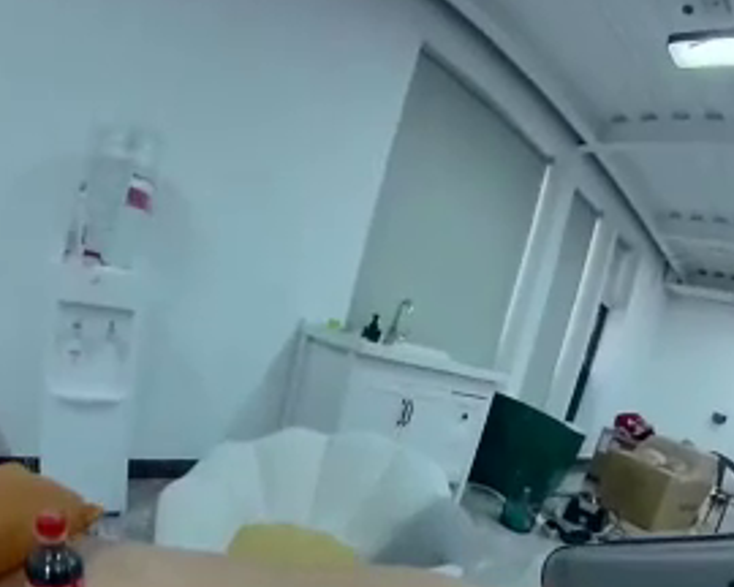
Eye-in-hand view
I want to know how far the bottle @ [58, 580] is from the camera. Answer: about 0.27 m
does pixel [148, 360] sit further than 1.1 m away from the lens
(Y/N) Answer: Y
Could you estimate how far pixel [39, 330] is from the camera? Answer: about 1.33 m
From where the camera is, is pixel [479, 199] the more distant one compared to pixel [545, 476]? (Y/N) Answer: Y
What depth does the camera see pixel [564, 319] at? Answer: about 3.52 m
